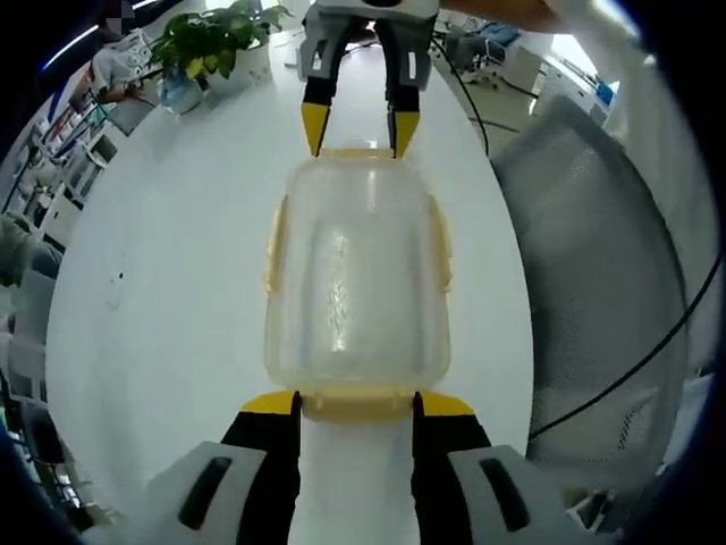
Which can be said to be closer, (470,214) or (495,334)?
(495,334)

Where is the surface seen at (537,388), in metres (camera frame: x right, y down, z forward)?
(0.200, 0.122, 0.196)

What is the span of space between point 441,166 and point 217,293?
0.327 m

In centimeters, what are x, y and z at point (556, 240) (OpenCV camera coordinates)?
(23.9, -5.0, 21.6)

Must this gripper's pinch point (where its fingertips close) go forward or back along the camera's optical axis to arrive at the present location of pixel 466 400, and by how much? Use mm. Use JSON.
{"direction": "forward", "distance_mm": 67}

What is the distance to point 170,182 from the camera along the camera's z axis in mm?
320

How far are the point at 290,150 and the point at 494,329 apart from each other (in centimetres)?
35.7

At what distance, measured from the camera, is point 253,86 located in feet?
1.446

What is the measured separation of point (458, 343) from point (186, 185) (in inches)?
18.20

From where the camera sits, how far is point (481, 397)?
0.191 m

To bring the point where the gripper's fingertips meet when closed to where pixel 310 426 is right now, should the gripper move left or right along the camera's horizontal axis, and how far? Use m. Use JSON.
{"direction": "left", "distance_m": 0.043}

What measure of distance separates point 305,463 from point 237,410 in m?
0.086

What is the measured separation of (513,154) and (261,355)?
0.405 metres

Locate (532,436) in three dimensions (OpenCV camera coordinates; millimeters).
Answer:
(193, 174, 172)

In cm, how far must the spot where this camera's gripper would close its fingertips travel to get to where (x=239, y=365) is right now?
15.1

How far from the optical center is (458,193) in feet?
0.893

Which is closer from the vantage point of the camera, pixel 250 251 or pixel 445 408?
pixel 445 408

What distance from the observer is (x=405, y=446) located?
0.587ft

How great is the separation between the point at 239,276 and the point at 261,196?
11.1 cm

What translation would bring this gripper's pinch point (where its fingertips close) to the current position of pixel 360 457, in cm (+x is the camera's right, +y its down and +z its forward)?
(0.3, 11.0, 5.3)

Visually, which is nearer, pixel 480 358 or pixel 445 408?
pixel 445 408

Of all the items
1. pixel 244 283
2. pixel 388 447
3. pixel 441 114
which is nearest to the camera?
pixel 388 447

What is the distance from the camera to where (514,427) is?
0.175 meters

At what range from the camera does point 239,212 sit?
0.275m

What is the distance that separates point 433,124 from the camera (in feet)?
1.077

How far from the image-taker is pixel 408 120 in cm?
14.9

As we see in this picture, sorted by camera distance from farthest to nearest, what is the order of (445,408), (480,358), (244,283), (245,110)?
(245,110) → (244,283) → (480,358) → (445,408)
